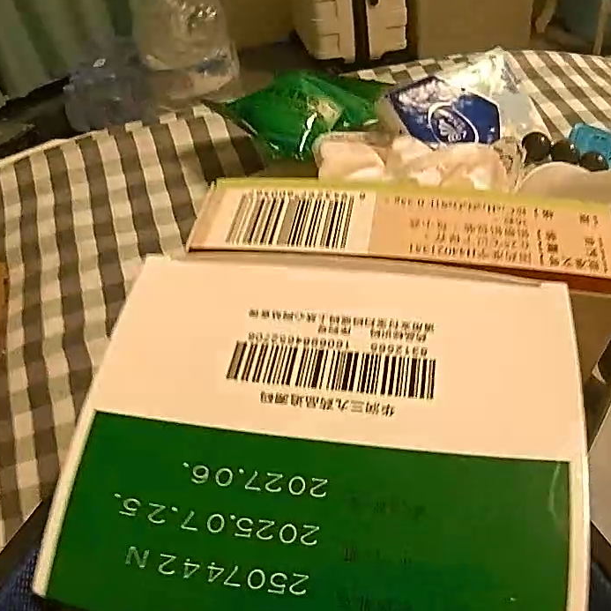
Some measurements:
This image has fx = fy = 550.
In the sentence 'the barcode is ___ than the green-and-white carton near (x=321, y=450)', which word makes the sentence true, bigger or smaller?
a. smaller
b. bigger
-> a
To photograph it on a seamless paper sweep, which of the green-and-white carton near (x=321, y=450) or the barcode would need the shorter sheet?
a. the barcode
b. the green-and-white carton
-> a
